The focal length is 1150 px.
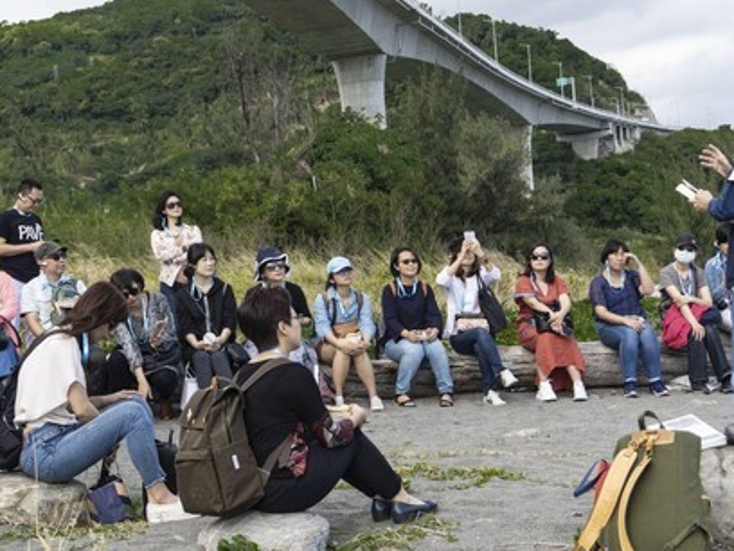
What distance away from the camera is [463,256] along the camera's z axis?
36.7 ft

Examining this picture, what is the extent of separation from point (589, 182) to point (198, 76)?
19457 millimetres

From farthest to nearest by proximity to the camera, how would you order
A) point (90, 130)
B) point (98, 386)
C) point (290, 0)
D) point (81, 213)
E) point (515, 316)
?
point (90, 130) → point (290, 0) → point (81, 213) → point (515, 316) → point (98, 386)

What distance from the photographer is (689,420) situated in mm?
5008

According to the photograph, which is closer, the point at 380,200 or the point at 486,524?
the point at 486,524

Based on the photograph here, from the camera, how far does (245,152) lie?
96.1 feet

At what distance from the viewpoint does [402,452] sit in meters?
8.28

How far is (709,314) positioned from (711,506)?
697 cm

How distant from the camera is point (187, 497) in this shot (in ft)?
17.3

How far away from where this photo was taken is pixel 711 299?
11.5 m

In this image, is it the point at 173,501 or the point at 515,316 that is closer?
the point at 173,501

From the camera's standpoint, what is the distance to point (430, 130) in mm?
26167

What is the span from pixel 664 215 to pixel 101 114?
31.2 m

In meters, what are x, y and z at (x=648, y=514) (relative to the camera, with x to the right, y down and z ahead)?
(1.09, 0.93, 4.46)

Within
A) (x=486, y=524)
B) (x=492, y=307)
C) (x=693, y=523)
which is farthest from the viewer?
(x=492, y=307)

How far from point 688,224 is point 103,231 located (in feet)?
42.0

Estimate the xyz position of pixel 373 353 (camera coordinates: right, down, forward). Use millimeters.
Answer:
(63, 792, 11624)

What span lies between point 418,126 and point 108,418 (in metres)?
21.1

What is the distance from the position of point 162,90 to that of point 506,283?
39847 mm

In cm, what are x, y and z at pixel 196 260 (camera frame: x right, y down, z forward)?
(-152, -14, 1029)

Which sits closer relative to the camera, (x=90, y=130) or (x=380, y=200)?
(x=380, y=200)

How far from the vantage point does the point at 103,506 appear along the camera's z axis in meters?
6.21

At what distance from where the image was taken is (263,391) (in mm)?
5298
